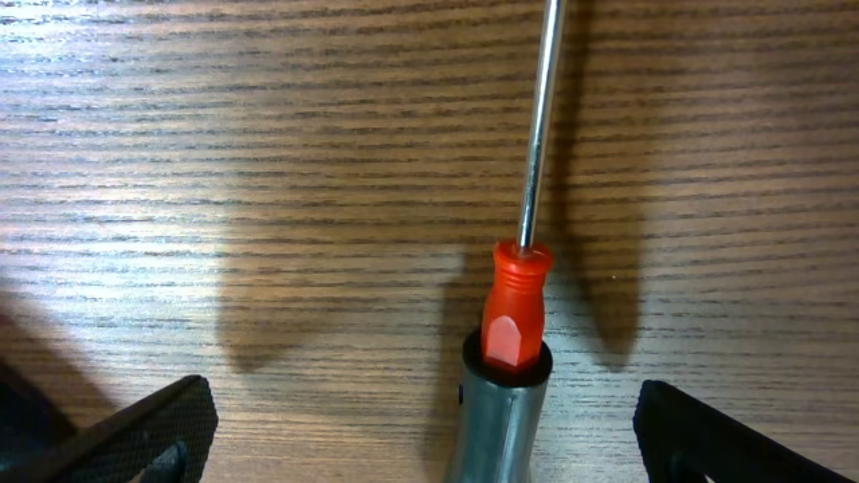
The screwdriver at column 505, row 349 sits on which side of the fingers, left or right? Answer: right
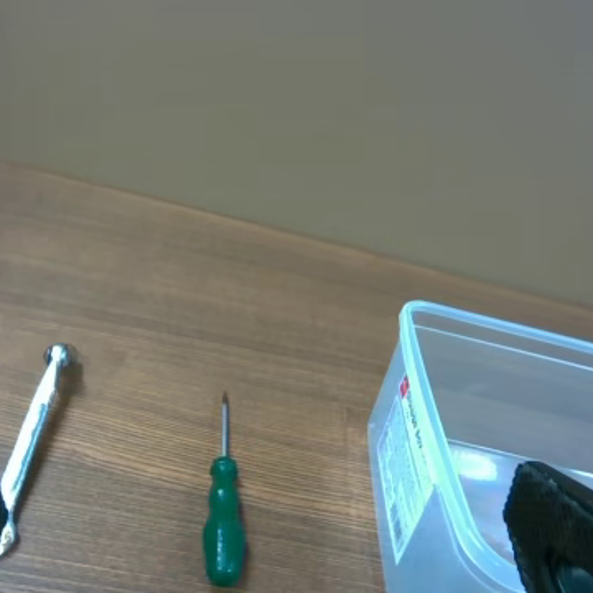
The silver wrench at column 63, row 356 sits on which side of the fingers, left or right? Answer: left
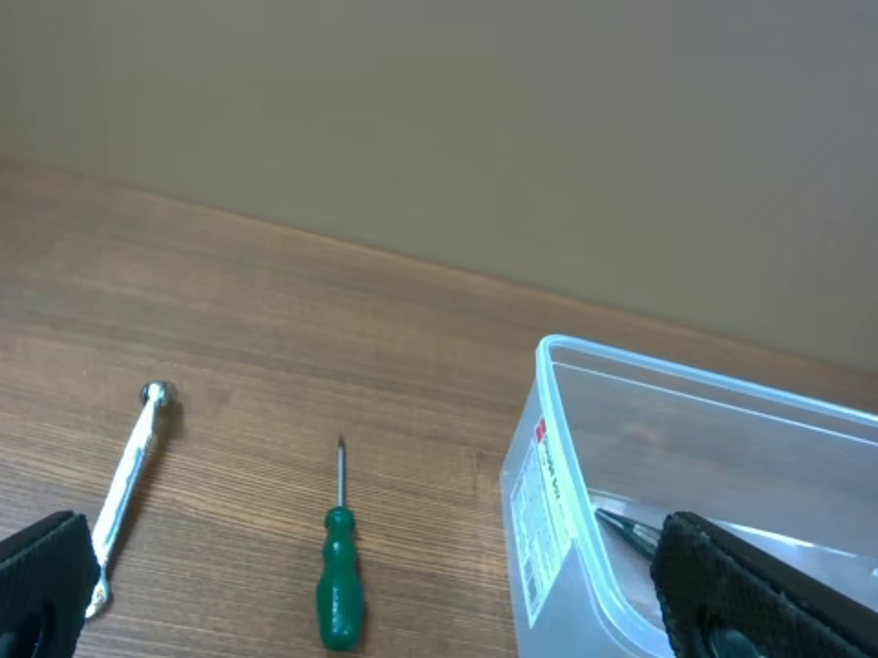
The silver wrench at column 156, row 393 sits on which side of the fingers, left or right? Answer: left
